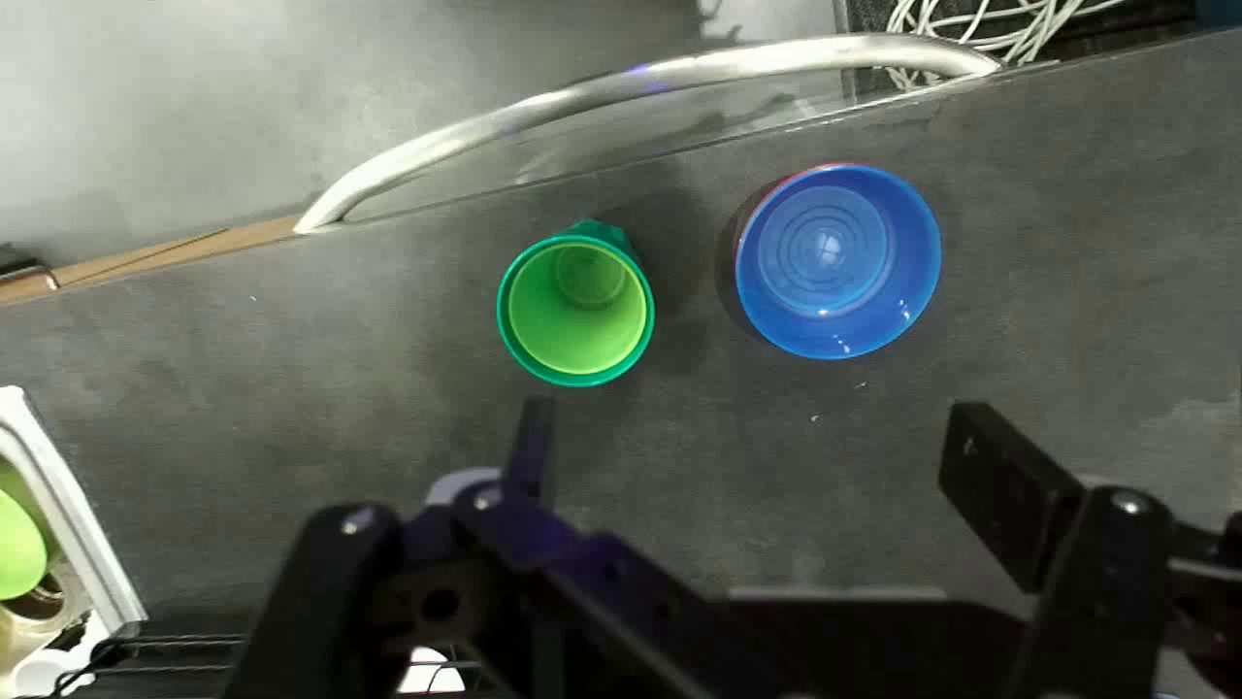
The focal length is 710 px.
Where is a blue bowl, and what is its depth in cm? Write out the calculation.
Location: (838, 246)
Opposite edges: (837, 164), (837, 358)
Size in pixels = 358 − 164 = 194 px
Actual size ≈ 11.8 cm
Distance from the camera = focal length × actual size / size in pixels = 710 × 11.8 / 194 = 43.2 cm
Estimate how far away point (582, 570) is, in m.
0.09
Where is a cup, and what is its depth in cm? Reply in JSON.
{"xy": [575, 304], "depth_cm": 47.5}
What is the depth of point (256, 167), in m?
1.32
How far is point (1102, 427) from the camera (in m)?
0.51
